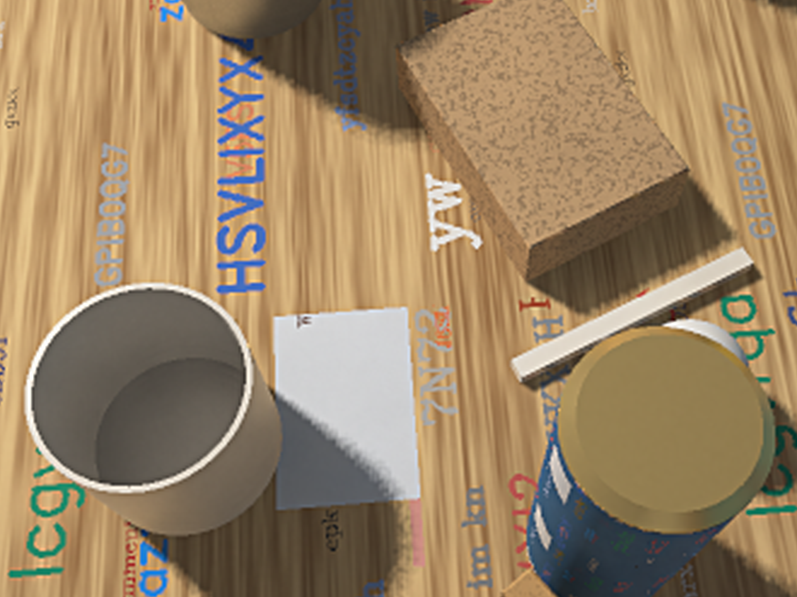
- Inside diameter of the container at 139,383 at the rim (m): 0.068
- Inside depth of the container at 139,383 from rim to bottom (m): 0.058
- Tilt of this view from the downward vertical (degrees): 26
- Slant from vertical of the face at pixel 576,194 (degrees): 90
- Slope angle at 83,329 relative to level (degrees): 89
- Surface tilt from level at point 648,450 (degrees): 0
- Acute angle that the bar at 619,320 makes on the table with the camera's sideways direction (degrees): 26
